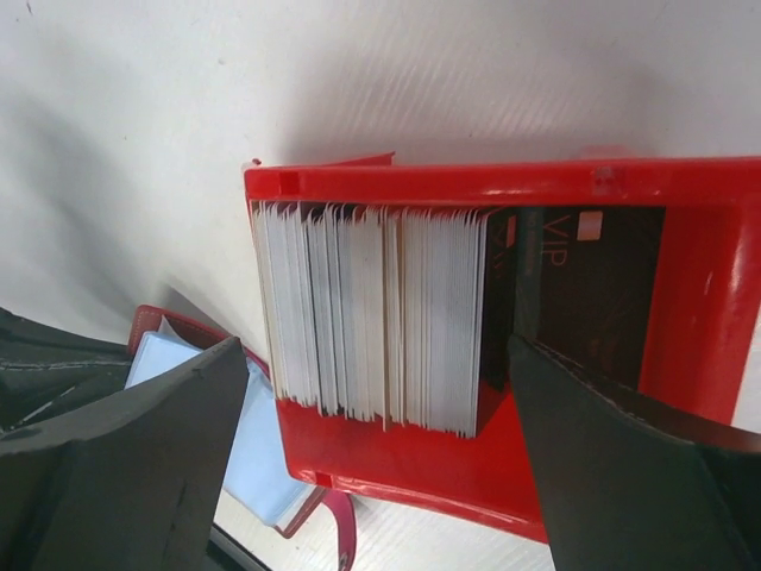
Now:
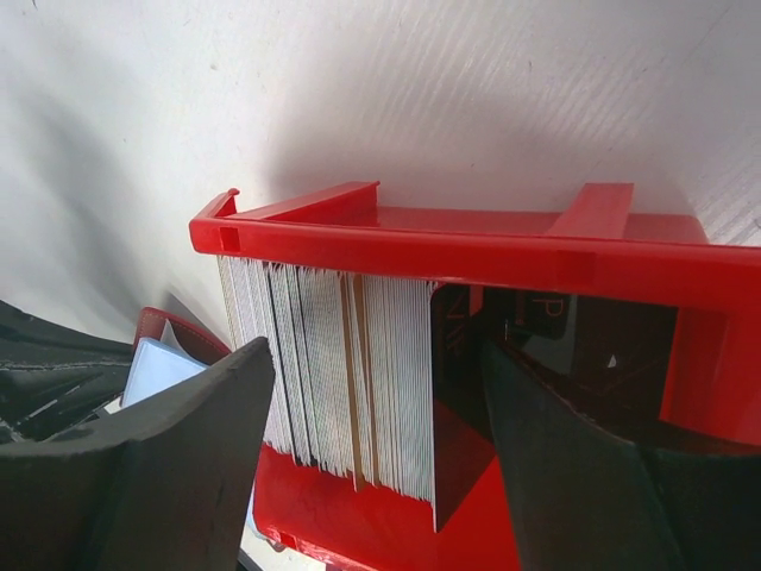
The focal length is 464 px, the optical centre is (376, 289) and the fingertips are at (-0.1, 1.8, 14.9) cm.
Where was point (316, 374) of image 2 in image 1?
[350, 321]
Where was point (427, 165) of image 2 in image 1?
[430, 138]
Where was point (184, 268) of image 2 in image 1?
[186, 259]
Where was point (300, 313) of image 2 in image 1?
[337, 257]
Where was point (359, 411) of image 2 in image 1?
[393, 351]
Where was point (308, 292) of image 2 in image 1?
[347, 236]
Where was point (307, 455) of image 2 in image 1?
[334, 404]
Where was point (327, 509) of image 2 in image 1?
[351, 454]
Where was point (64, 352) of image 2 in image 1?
[59, 352]
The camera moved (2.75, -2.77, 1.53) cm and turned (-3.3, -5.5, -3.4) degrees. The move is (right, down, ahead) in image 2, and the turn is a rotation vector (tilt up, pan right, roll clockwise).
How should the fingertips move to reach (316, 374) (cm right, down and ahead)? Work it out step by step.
Match in image 1: (350, 321)
Lens distortion: small
With the camera's turn undone = (350, 321) rotated by (3.3, 5.5, 3.4) degrees = (394, 294)
Shift in y = 294 - 374 = -80 px
Pixels from centre = 294 - 289 = 5 px
Depth = (focal length * move down - pixels from centre * move ahead) / shift = (464 * (-2.77) - 5 * 1.53) / (-80) = (-1285.28 - 7.65) / (-80) = -1292.93 / (-80) = 16.2 cm
Right of the camera = (x - centre x) * depth / focal length = (316 - 376) * 16.2 / 464 = -2.1 cm
Down from the camera = (y - centre y) * depth / focal length = (374 - 289) * 16.2 / 464 = 3.0 cm
From the fingertips = (right, down, depth) - fingertips = (-2.1, 3.0, 16.2) - (-0.1, 1.8, 14.9) = (-2.0, 1.2, 1.3) cm
Between the fingers? maybe
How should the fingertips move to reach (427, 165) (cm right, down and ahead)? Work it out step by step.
Match in image 1: (430, 138)
Lens distortion: small
With the camera's turn undone = (430, 138) rotated by (3.3, 5.5, 3.4) degrees = (487, 110)
Shift in x = 487 - 427 = 60 px
Pixels from centre = 487 - 376 = 111 px
Depth = (focal length * move right - pixels from centre * move ahead) / shift = (464 * 2.75 - 111 * 1.53) / 60 = (1276 - 169.83) / 60 = 1106.17 / 60 = 18.4 cm
Right of the camera = (x - centre x) * depth / focal length = (427 - 376) * 18.4 / 464 = 2.0 cm
Down from the camera = (y - centre y) * depth / focal length = (165 - 289) * 18.4 / 464 = -4.9 cm
From the fingertips = (right, down, depth) - fingertips = (2.0, -4.9, 18.4) - (-0.1, 1.8, 14.9) = (2.1, -6.7, 3.5) cm
Between the fingers? no
